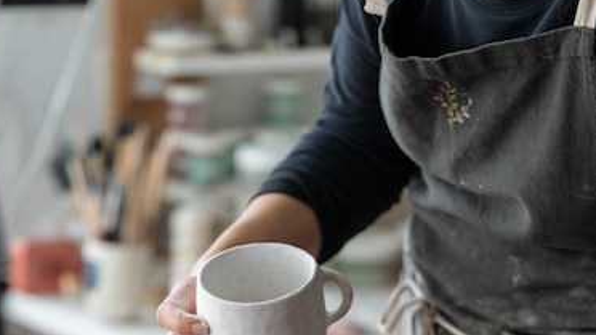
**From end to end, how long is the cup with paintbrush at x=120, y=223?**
Approximately 0.26 metres.

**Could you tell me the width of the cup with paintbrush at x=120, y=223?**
Approximately 0.10 metres.

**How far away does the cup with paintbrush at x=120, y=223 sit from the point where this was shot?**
Approximately 3.44 metres.

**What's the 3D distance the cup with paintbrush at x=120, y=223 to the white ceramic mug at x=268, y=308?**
Approximately 1.48 metres.

